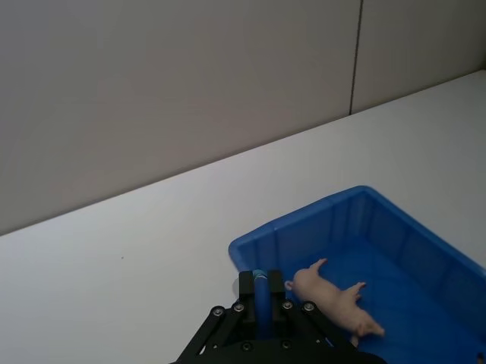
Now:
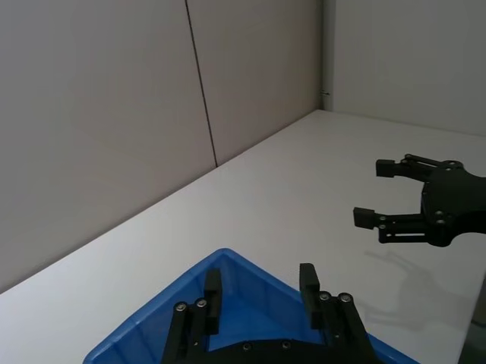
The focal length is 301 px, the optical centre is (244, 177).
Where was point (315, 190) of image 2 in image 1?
[469, 157]
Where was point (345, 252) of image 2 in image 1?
out of view
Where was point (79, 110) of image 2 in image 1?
[241, 29]
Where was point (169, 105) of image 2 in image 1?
[322, 37]
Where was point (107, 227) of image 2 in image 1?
[239, 149]
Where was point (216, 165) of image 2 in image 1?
[350, 112]
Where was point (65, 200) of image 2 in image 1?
[212, 115]
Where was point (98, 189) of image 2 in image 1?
[240, 111]
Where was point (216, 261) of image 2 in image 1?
[355, 196]
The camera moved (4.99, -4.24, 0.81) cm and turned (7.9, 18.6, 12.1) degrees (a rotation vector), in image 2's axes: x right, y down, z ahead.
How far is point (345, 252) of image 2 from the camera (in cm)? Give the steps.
In image 1: out of view, so can't triangulate
Depth: about 41.9 cm
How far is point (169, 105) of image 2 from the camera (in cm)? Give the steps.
In image 1: (322, 37)
Lens distortion: small
With the camera's turn undone = (322, 37) rotated by (-7.9, -18.6, -12.1) degrees = (197, 84)
Shift in x = 197 - 169 = 28 px
Pixels from centre = 197 - 244 = -47 px
Depth = (focal length * move right - pixels from centre * move ahead) / shift = (301 * 4.99 - (-47) * 0.81) / 28 = (1501.99 - (-38.07)) / 28 = 1540.06 / 28 = 55.0 cm
